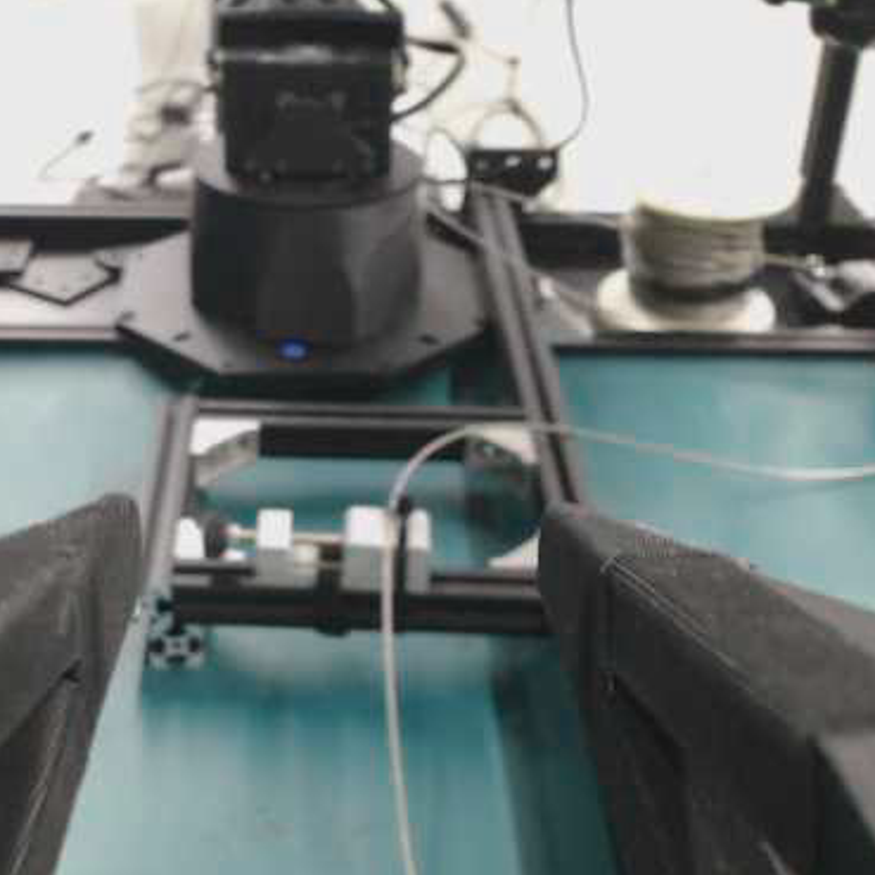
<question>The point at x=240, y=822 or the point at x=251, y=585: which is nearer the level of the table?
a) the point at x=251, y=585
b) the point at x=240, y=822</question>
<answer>b</answer>
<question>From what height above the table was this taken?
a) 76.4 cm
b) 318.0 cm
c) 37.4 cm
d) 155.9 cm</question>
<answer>c</answer>
